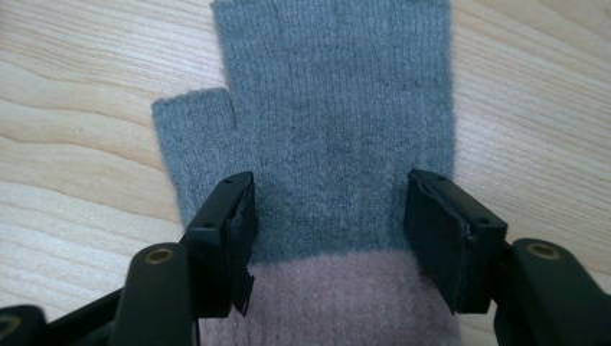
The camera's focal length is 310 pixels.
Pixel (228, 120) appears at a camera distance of 102 millimeters.
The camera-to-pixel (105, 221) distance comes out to 114 millimeters.
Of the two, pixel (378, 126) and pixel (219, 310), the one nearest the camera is pixel (219, 310).
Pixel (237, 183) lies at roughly 88 millimeters from the camera.
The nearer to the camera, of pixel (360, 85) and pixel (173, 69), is pixel (360, 85).
